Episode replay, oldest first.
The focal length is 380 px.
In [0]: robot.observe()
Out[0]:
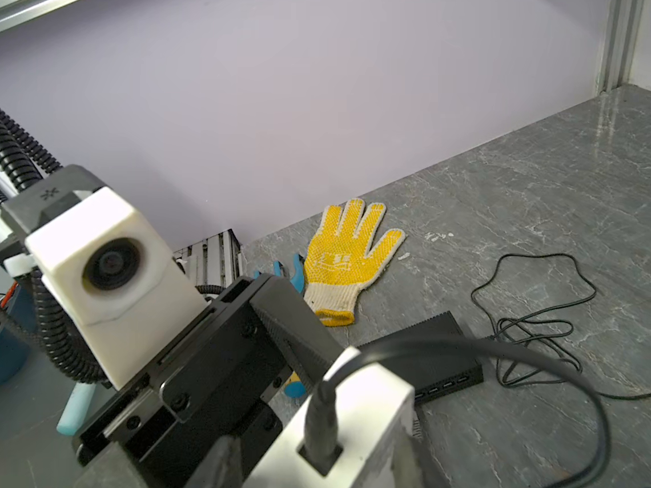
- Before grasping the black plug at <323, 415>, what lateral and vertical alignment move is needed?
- right 3mm and up 11mm
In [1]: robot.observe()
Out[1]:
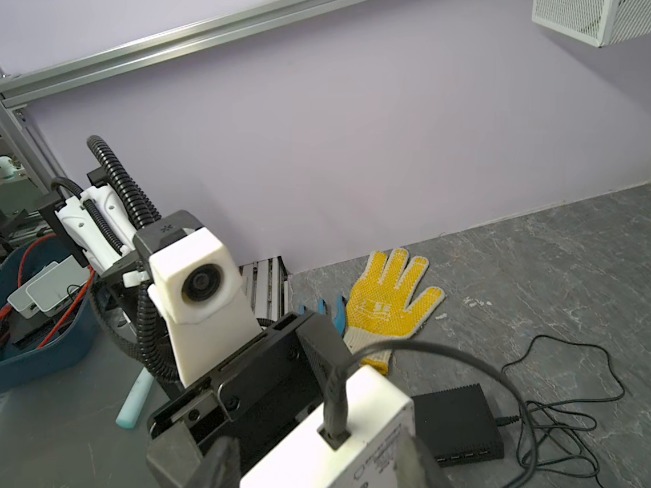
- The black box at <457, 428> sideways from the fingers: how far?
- right 150mm
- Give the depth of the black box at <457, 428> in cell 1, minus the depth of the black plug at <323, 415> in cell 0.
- 309mm
